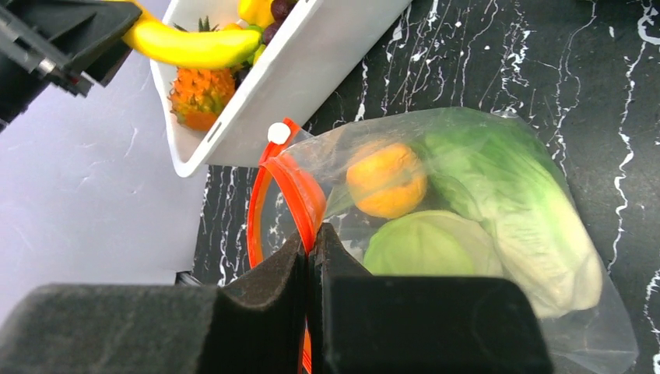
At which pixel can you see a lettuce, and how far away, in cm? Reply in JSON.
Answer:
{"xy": [518, 195], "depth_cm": 30.5}

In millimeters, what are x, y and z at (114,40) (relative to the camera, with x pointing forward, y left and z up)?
(296, 191, 133)

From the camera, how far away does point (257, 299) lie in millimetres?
71

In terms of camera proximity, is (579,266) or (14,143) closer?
(579,266)

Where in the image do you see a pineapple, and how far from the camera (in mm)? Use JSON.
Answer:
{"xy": [201, 98], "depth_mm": 474}

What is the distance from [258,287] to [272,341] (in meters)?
0.021

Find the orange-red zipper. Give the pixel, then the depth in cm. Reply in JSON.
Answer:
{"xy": [289, 178], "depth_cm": 14.4}

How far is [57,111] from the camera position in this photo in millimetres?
545

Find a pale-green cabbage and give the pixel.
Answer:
[426, 243]

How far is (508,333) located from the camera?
3.1 cm

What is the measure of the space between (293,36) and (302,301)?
302 millimetres

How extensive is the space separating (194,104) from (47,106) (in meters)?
0.270

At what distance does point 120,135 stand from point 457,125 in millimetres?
585

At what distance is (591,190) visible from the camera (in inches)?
11.11

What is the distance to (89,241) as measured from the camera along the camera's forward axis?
1.993ft

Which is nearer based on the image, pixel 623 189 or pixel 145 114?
pixel 623 189

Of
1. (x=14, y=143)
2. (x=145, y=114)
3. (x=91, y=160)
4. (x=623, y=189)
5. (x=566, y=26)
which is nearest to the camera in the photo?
(x=623, y=189)

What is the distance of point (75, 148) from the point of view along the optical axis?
0.571 m

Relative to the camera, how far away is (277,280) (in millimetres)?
86

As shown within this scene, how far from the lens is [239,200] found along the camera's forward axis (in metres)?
0.625

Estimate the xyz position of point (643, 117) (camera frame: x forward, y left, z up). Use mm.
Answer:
(266, -249, 58)
